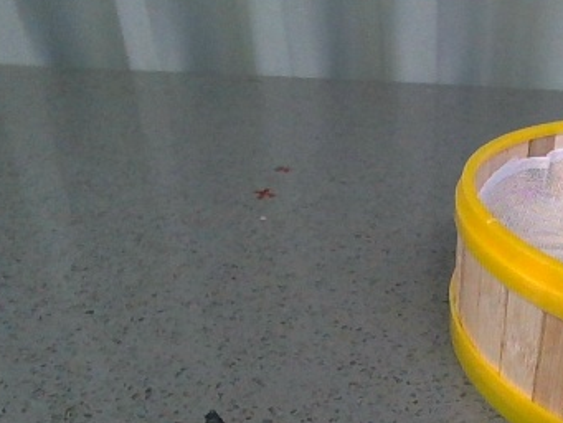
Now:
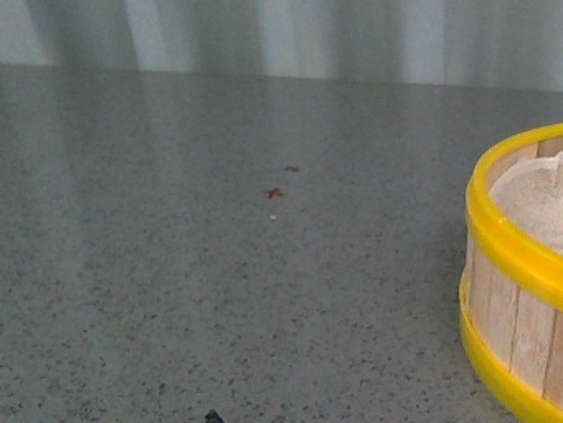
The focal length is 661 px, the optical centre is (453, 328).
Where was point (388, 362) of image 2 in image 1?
[378, 364]
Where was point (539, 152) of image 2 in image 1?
[529, 152]
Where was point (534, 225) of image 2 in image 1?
[524, 225]
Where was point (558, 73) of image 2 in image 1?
[552, 72]
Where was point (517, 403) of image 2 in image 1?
[507, 406]
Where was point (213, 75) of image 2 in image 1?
[205, 75]
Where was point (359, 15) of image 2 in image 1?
[351, 14]
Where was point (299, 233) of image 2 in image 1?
[289, 234]
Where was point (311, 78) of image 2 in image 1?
[303, 77]
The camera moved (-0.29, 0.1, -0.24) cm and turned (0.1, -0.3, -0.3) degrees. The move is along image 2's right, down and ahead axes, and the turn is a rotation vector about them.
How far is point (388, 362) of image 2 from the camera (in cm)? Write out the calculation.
Same point in image 1: (378, 364)
Lens distortion: small
Corrected for the turn = (378, 364) rotated by (-0.1, 0.3, 0.3) degrees = (381, 365)
Shift in x = 381 - 388 = -7 px, too small to triangulate
Depth by eye ≈ 27.0 cm
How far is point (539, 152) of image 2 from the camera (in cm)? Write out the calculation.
Same point in image 1: (529, 152)
Lens distortion: small
Corrected for the turn = (529, 152) rotated by (-0.1, 0.3, 0.3) degrees = (533, 154)
Shift in x = 533 - 539 = -6 px, too small to triangulate
Depth by eye ≈ 33.0 cm
